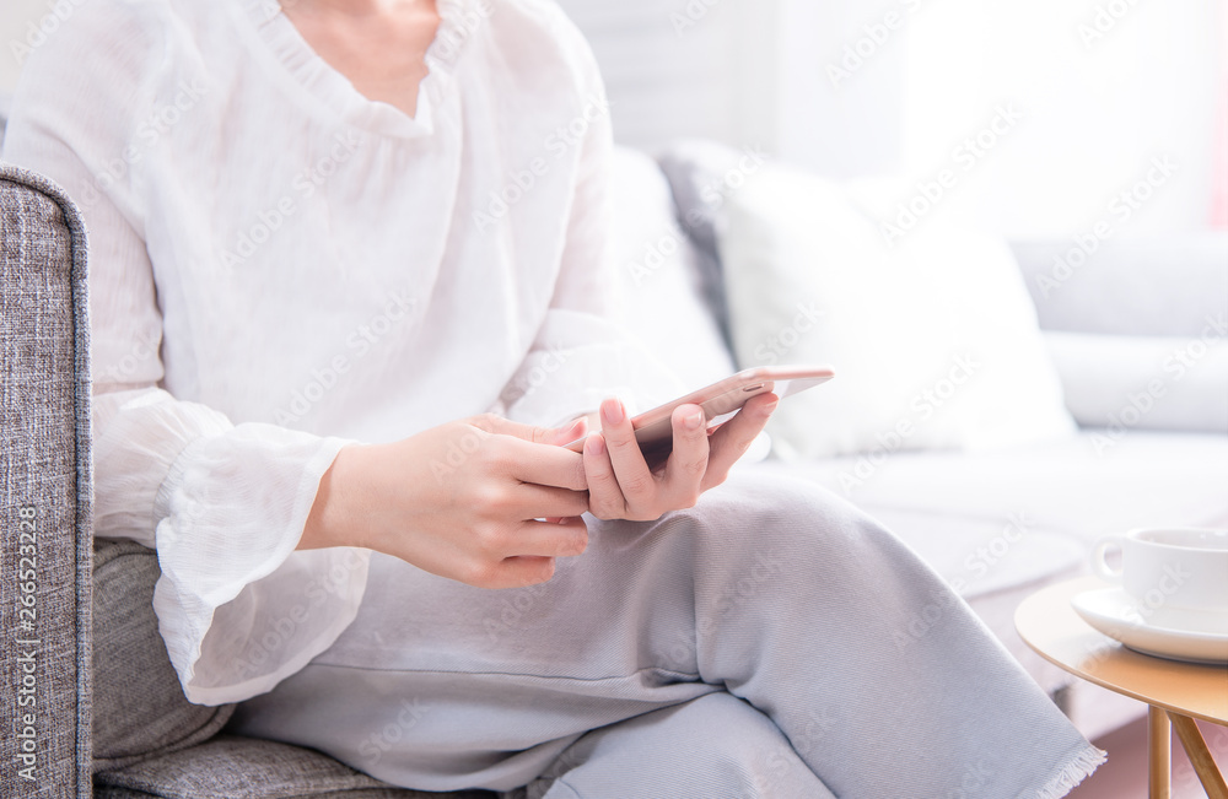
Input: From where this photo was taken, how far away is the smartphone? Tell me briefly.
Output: 0.748 metres or so.
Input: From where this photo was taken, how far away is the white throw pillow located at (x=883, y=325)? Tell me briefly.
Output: 1.451 metres or so.
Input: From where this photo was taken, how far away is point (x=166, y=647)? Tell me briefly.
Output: 0.837 metres or so.
